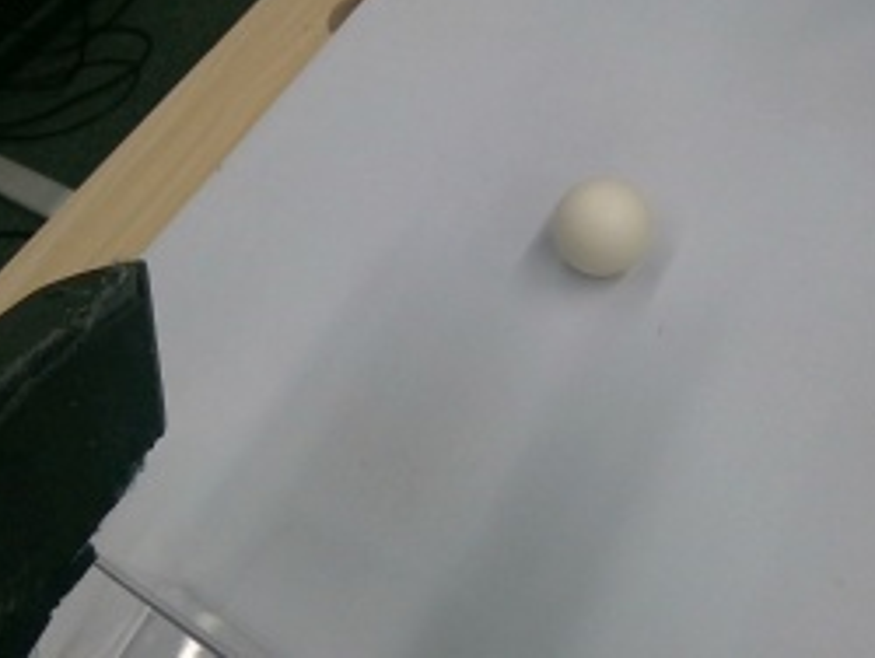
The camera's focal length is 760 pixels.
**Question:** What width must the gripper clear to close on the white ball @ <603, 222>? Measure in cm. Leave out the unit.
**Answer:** 3.9

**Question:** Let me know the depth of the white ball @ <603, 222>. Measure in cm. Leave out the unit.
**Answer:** 30.0

